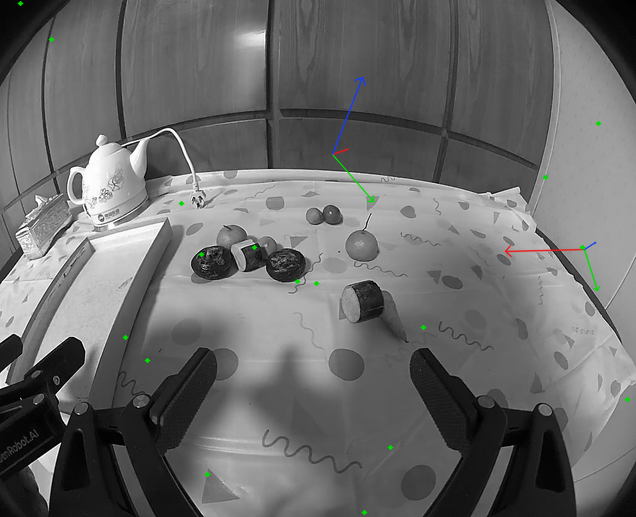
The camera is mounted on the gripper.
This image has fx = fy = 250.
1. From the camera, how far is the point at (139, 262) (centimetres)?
27.9
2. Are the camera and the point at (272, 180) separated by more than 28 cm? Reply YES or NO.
YES
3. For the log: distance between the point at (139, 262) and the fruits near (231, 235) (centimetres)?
14.7
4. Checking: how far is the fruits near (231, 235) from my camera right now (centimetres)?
28.1
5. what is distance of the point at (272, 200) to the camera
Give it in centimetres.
38.8
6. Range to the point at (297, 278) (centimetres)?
27.4
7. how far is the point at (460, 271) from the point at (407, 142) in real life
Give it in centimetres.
32.8
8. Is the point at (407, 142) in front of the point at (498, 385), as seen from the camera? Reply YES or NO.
NO
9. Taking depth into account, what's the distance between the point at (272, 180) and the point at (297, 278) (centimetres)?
31.1
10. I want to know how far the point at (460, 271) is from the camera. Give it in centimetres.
30.2
